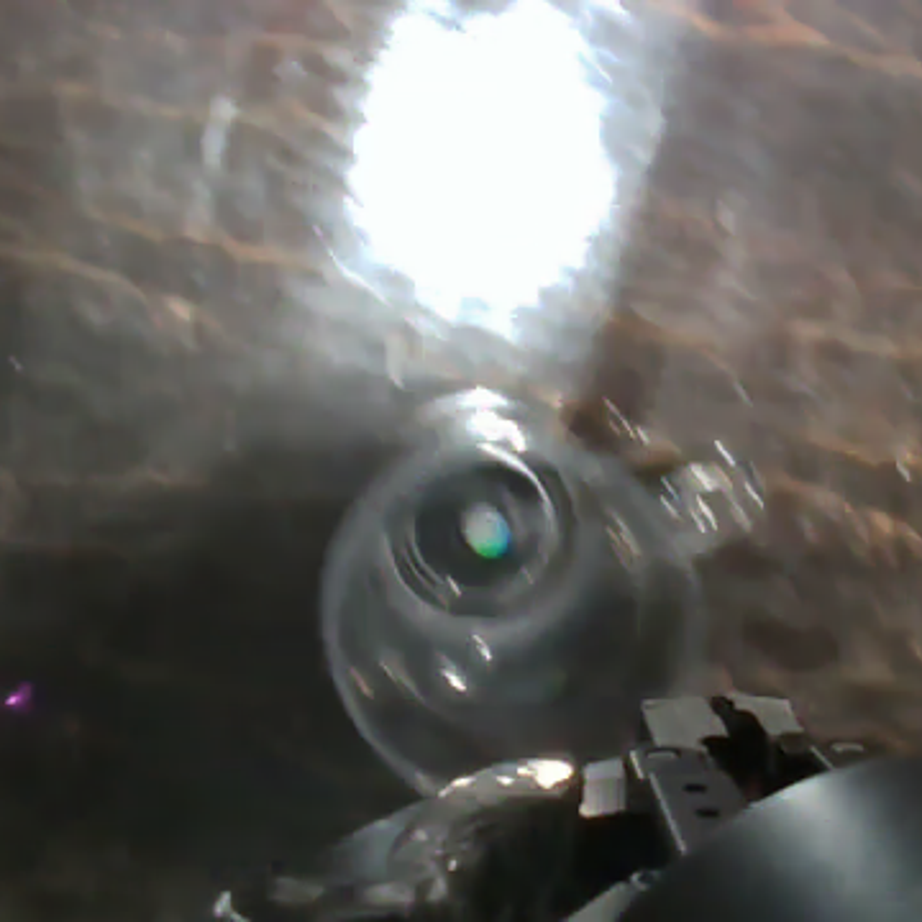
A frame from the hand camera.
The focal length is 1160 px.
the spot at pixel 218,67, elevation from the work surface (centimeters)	0.0
